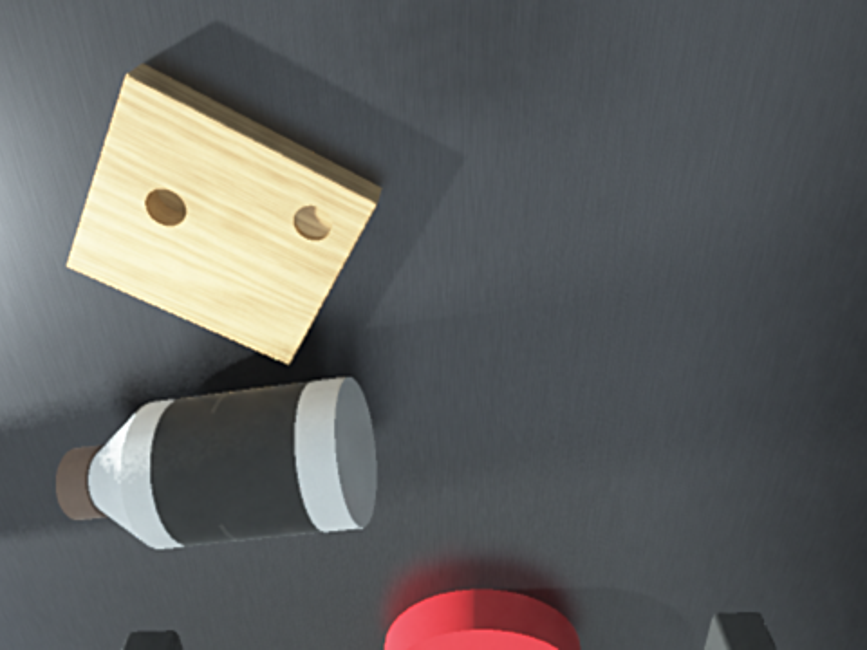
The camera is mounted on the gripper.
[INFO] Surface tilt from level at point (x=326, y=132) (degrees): 0°
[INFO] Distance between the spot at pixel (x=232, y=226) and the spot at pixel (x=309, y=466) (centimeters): 9.1cm
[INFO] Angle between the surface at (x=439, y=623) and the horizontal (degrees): 90°
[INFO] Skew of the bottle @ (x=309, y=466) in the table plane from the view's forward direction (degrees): 75°
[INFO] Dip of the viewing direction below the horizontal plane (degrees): 57°
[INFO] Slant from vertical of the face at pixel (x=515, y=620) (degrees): 0°
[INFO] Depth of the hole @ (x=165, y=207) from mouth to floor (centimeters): 1.3cm
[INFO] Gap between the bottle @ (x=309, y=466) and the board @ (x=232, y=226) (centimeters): 0.9cm
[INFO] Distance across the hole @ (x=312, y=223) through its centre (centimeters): 1.4cm
